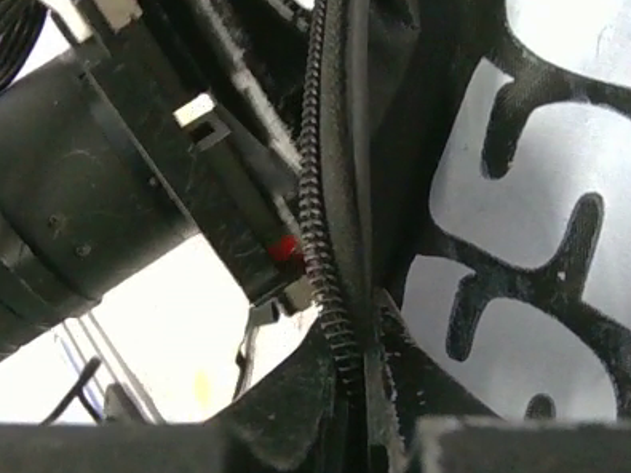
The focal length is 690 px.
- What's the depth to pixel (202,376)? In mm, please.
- 482 mm
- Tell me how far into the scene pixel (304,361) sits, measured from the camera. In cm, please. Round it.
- 10 cm
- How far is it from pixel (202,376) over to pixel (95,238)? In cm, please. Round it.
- 33 cm
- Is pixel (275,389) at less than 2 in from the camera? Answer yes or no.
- no
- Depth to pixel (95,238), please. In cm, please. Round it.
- 17 cm
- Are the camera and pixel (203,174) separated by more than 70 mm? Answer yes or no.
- yes
